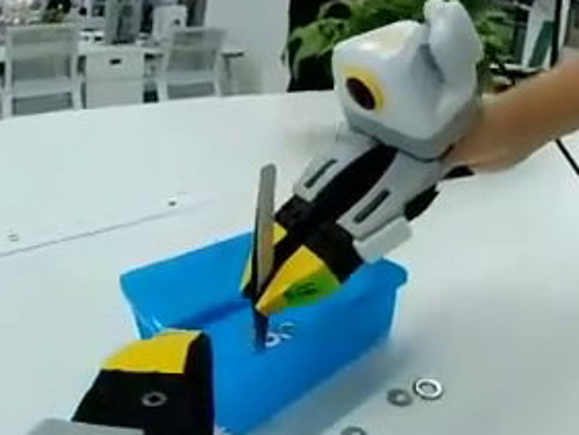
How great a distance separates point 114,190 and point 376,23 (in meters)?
0.493

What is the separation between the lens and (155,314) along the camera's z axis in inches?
11.67

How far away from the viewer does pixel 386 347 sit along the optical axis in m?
0.300

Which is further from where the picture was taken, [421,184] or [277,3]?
[277,3]

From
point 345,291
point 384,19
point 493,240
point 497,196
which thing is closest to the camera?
point 345,291

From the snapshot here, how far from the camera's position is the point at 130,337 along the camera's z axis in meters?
0.298

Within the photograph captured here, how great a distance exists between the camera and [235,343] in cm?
30.0

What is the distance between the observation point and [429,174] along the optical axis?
0.232 m

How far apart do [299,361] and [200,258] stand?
11.4 centimetres

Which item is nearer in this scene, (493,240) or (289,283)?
(289,283)

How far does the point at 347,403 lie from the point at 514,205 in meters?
0.429

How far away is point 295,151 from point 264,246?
1.684 feet

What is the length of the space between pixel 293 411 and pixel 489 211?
40.1 centimetres

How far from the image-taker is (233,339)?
0.304m

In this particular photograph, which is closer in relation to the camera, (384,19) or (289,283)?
(289,283)

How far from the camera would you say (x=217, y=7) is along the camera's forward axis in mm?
3530

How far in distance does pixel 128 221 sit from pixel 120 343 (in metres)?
0.194

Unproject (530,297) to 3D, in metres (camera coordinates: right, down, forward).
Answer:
(0.210, 0.080, 0.345)

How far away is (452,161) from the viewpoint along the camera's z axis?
24.5cm

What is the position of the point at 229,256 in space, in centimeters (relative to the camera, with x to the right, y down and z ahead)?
(-4.7, 3.0, 33.4)

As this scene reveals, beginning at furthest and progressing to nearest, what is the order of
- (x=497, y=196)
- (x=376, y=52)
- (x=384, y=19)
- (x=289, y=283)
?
(x=384, y=19) → (x=497, y=196) → (x=289, y=283) → (x=376, y=52)

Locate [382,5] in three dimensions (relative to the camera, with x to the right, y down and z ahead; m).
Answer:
(0.155, -0.386, 0.715)

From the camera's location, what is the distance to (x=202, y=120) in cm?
89.9
